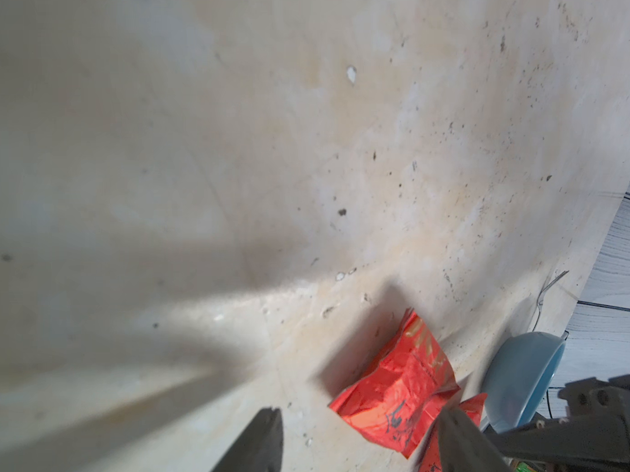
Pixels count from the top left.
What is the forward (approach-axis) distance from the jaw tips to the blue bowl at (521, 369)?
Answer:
Roughly 148 millimeters.
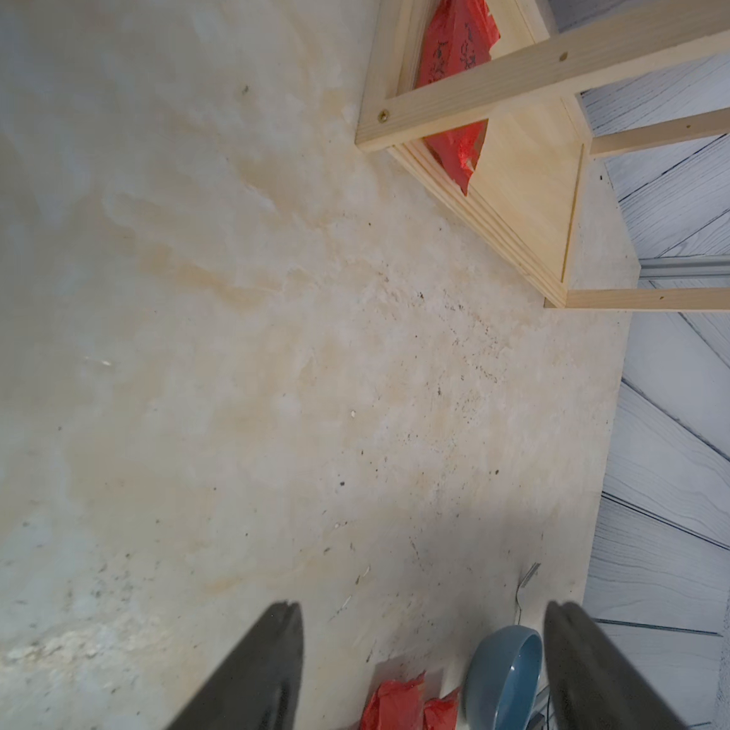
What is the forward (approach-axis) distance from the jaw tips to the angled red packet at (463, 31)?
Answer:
Roughly 226 millimeters.
